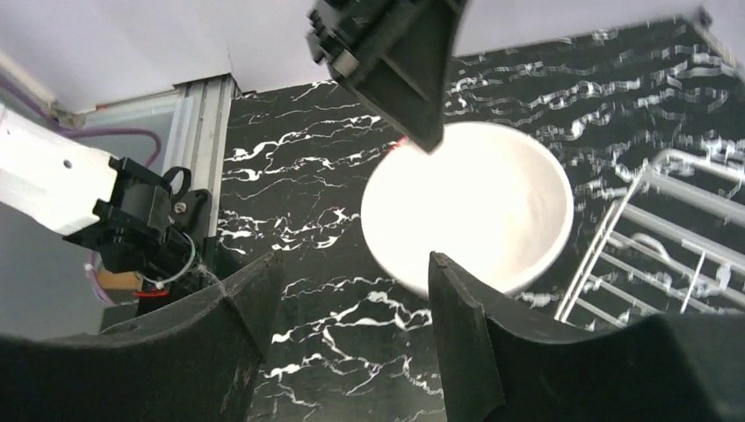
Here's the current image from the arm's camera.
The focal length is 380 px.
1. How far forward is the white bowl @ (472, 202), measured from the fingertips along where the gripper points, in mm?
82 millimeters
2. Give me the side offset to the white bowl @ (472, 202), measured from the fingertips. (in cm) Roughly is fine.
Right 7 centimeters
